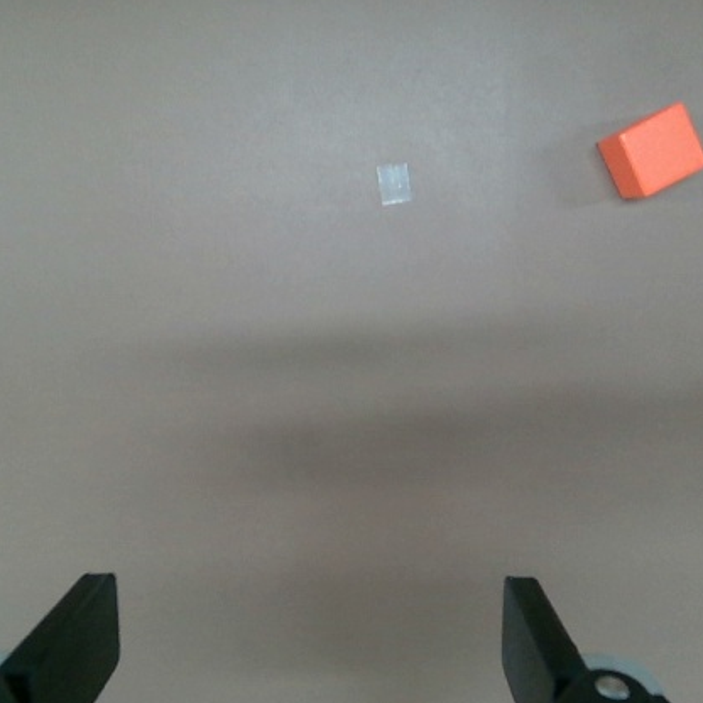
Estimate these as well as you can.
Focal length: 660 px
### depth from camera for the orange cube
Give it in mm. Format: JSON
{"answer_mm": 468}

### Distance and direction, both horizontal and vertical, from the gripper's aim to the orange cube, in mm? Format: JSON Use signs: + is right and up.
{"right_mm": 223, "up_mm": 171}

